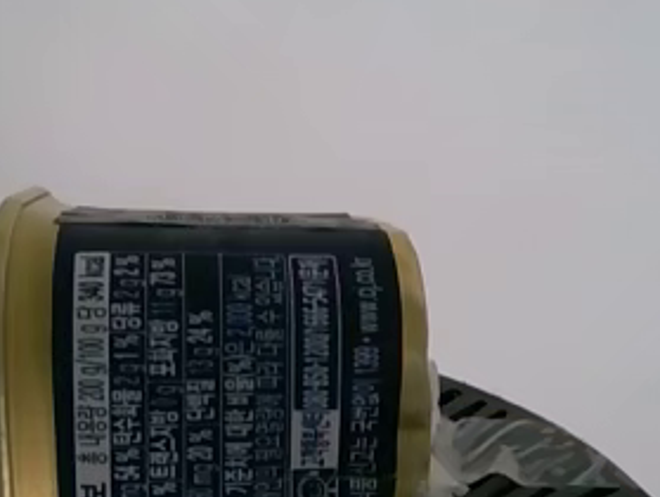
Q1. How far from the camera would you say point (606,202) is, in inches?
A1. 29.2 inches

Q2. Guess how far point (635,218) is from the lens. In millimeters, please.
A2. 750 millimeters

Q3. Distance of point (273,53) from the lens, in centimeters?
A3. 70.4 centimeters

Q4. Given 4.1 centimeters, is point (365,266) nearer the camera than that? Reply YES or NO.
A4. NO

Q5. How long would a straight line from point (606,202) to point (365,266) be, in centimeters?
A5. 67.7 centimeters

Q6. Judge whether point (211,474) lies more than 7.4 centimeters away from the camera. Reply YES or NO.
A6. YES

